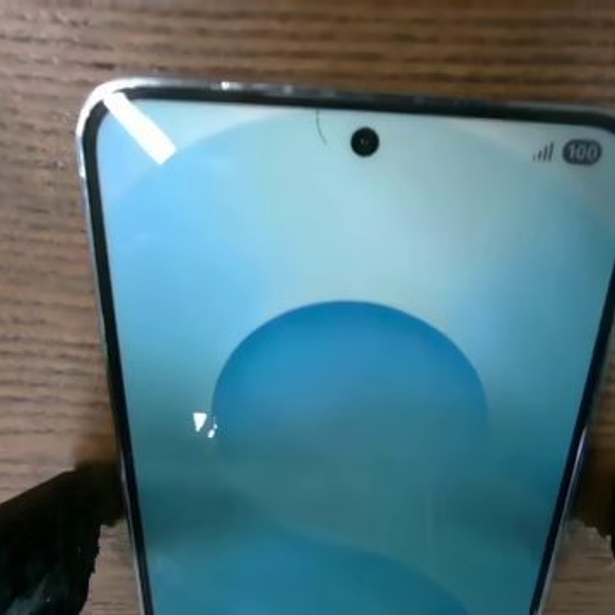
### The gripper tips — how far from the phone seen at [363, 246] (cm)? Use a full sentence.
Right now, the phone seen at [363, 246] is 4.7 centimetres from the gripper tips.

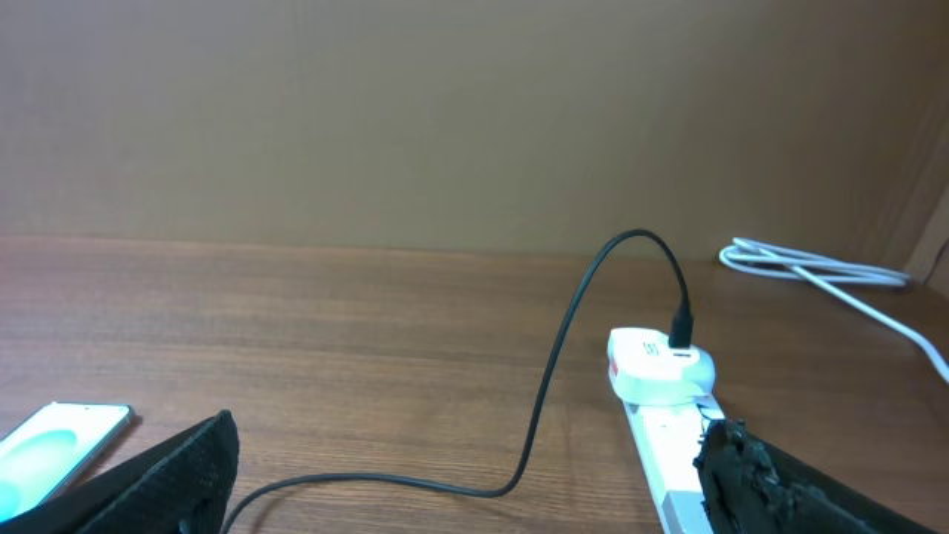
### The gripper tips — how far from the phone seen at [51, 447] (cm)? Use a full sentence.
Right now, the phone seen at [51, 447] is 36.7 centimetres from the gripper tips.

